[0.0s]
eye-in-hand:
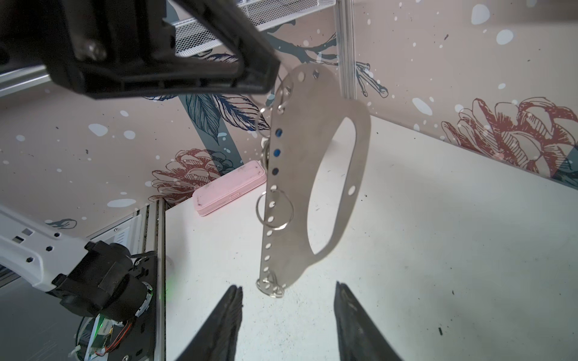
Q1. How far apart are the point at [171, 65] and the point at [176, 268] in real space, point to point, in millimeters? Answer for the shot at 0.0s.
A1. 450

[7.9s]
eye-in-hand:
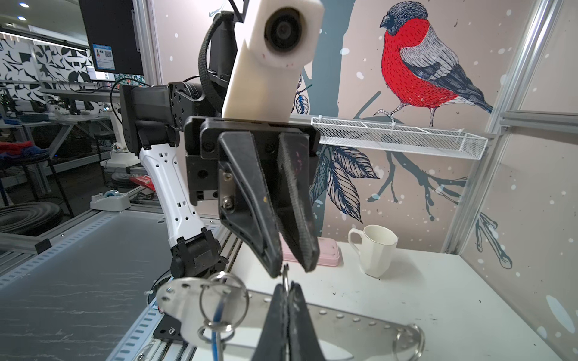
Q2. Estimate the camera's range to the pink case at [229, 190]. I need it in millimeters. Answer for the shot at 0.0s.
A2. 534

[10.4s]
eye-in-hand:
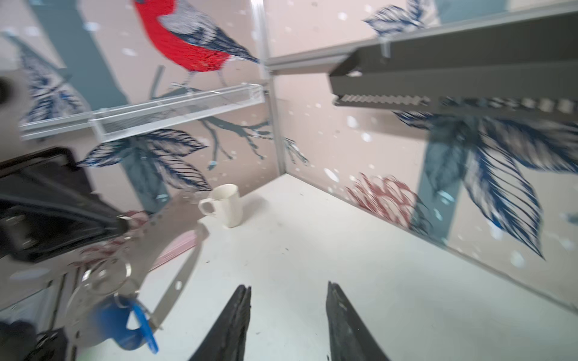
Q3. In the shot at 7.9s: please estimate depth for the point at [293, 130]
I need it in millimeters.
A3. 156

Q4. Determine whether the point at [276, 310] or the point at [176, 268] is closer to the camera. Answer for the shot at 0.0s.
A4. point at [276, 310]

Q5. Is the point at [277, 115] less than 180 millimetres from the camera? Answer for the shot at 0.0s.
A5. Yes.

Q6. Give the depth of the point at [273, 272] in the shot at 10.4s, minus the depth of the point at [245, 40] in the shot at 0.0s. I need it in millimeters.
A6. 412

